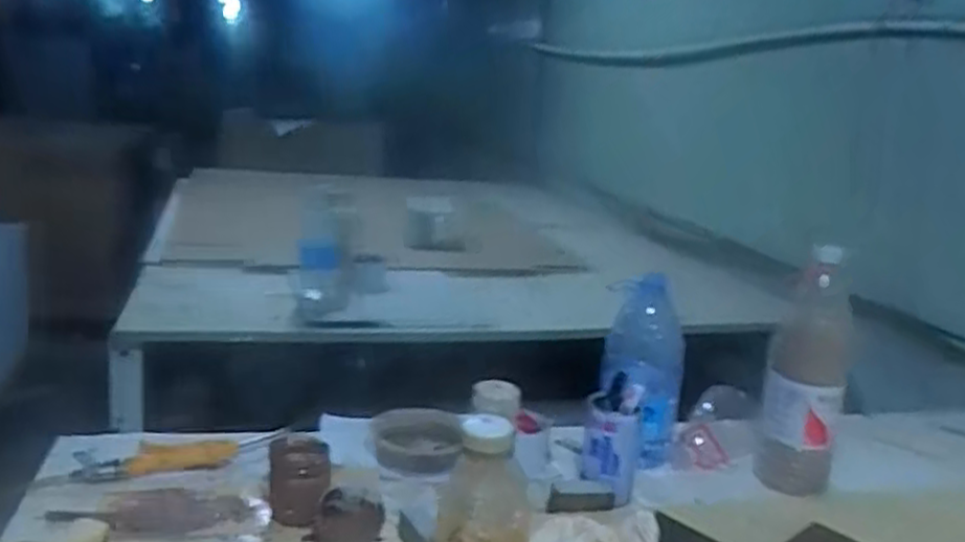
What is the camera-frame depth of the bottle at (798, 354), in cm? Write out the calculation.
Edges: (832, 243), (786, 494)
Physical size across the view ≈ 31.3 cm
Size in the image = √((832 − 786)² + (494 − 243)²) = 255 px
Focal length ≈ 820 px
Depth = focal length × physical size / size in the image = 820 × 31.3 / 255 = 100.7 cm
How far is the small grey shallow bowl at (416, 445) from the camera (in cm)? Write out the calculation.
Edges: (371, 441), (462, 441)
Physical size across the view ≈ 11.3 cm
Size in the image = 462 − 371 = 91 px
Depth = focal length × physical size / size in the image = 820 × 11.3 / 91 = 101.8 cm
